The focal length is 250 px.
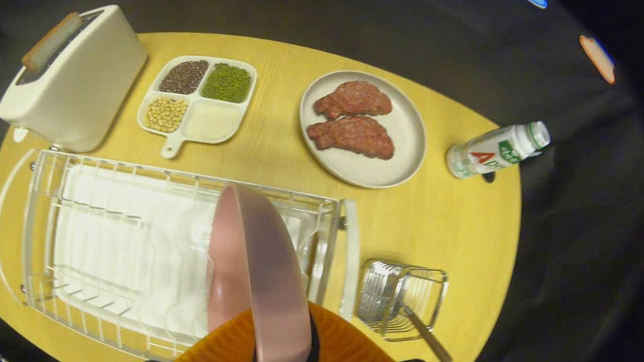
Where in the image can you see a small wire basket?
(401,296)

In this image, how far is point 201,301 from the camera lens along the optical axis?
26.0 cm

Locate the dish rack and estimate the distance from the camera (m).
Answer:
(120, 258), 0.243 m

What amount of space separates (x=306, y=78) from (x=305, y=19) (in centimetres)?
13.3

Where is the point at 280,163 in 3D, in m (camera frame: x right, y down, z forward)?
(-0.055, -0.027, 0.337)

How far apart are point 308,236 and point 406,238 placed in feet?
0.496

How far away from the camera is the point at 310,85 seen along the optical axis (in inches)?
13.86

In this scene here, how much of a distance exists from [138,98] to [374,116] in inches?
14.78

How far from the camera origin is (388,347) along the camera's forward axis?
307 mm

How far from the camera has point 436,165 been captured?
0.409m

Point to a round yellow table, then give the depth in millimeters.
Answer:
(447, 226), 385 millimeters

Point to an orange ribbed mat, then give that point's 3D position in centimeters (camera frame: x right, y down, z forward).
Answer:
(222, 351), at (-3.6, 7.5, 7.1)

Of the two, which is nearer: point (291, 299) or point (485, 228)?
point (291, 299)

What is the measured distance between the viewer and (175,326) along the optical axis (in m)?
0.239

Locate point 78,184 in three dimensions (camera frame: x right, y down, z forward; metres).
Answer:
(-0.352, -0.007, 0.245)

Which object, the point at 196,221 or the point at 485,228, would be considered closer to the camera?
the point at 196,221

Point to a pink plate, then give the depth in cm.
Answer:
(256, 281), 8.8 cm

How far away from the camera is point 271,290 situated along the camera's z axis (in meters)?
0.088

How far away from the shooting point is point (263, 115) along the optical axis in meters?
0.350

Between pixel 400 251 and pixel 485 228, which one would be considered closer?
pixel 400 251

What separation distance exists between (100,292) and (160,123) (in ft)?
0.962

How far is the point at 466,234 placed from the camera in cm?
39.3

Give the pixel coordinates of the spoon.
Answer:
[426,334]
